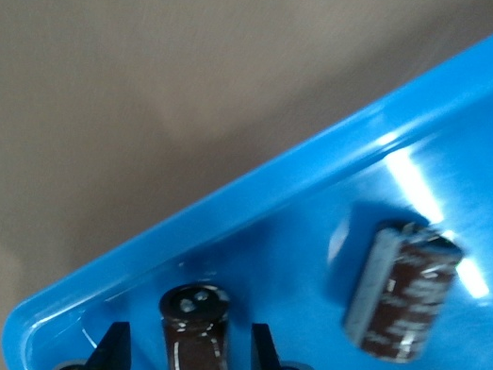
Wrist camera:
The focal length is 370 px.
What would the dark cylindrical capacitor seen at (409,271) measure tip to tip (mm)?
50 mm.

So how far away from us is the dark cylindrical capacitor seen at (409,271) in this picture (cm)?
12.1 cm.

